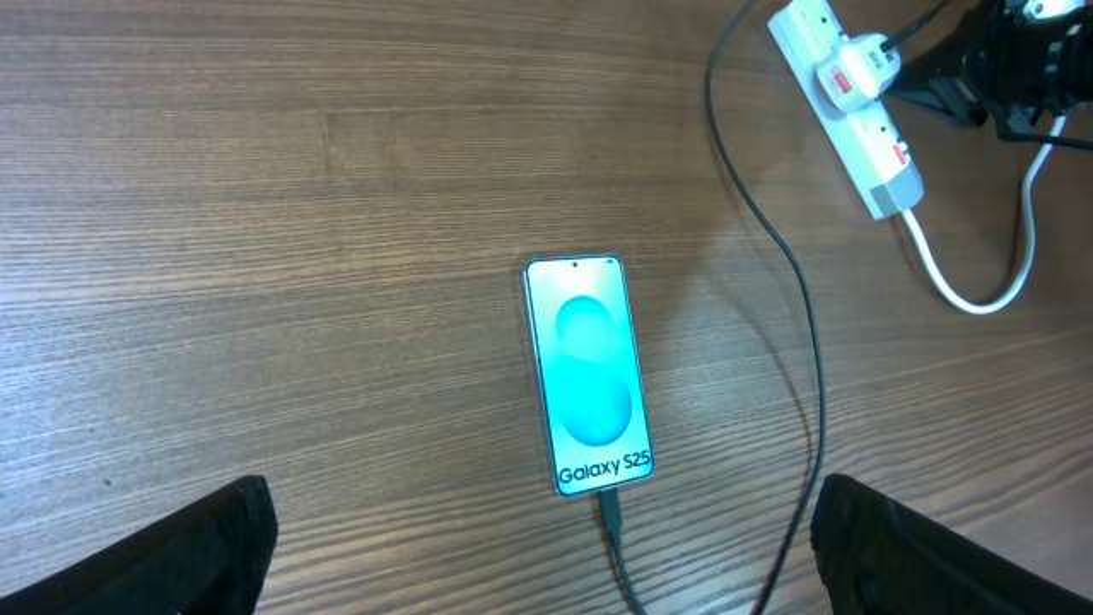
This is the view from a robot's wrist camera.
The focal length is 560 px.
### How much length does the phone have (centimetres)? Digits only.
14.3

### I'd like the distance from the camera to the phone. In centimetres, please. Digits only.
35.1

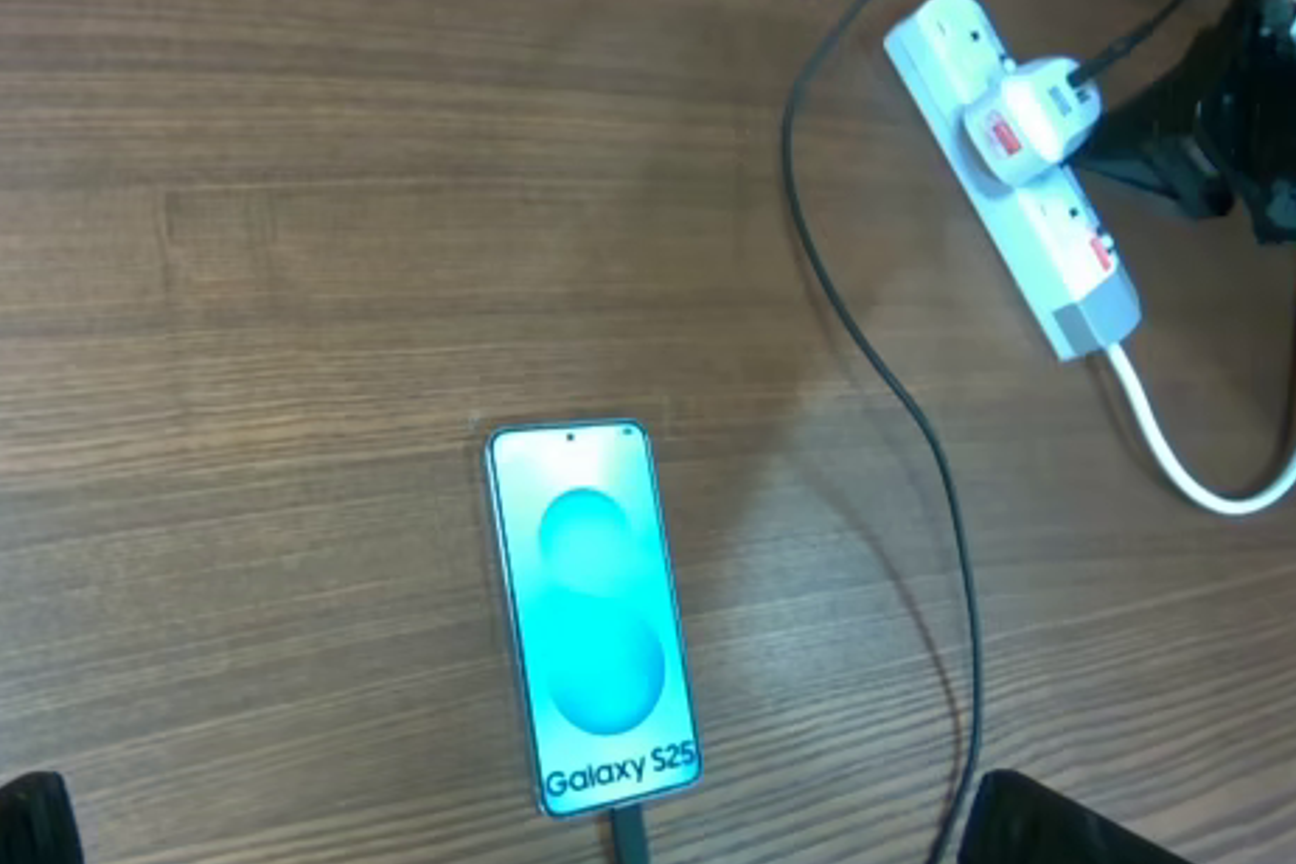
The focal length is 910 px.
### I'd like the distance from the camera to the phone. In centimetres, please. Digits only.
35.4

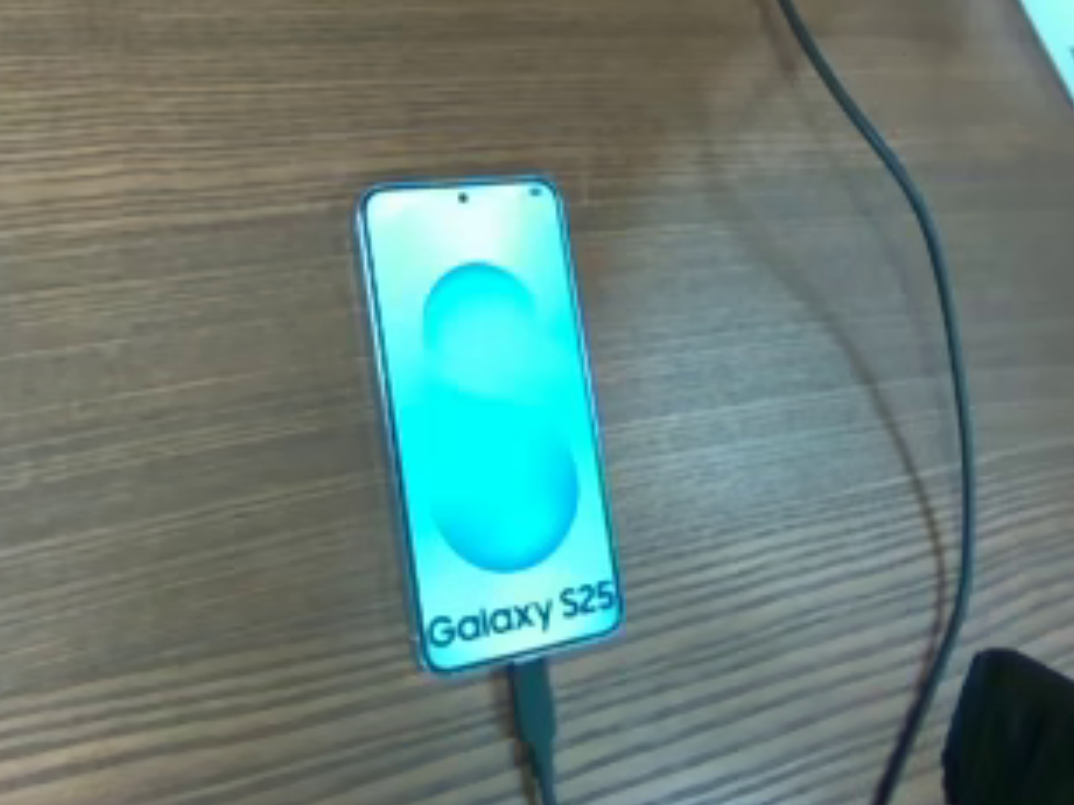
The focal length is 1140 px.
### I'd like the distance from the camera to the phone. In centimetres, please. Digits only.
35.0

